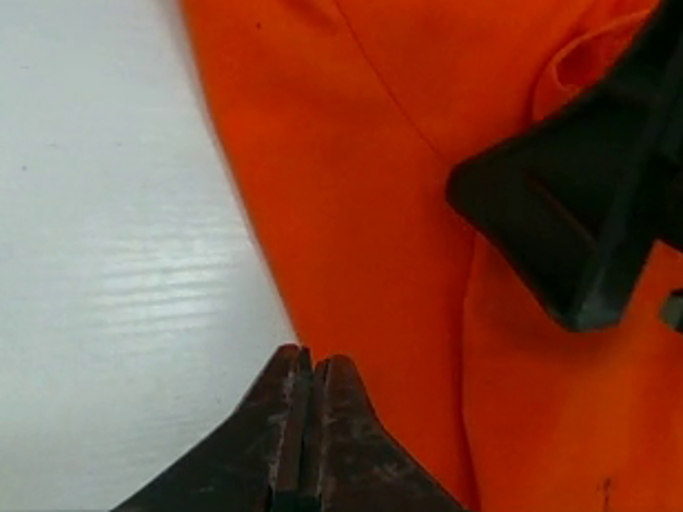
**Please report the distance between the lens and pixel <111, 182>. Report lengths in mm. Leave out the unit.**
263

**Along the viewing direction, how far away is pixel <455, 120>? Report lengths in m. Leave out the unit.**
0.306

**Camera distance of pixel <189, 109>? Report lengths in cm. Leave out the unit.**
27.8

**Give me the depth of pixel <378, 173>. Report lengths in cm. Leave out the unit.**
29.2

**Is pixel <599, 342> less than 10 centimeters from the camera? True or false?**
False.

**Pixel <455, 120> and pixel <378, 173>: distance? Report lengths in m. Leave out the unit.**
0.037

